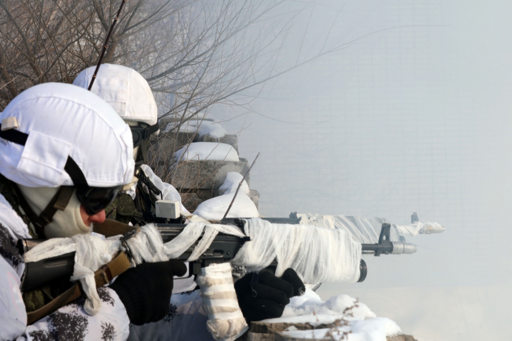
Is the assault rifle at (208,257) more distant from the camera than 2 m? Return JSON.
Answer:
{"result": false}
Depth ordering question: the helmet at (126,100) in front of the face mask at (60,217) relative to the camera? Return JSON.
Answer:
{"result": false}
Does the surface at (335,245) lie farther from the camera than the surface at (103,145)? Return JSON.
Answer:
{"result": true}
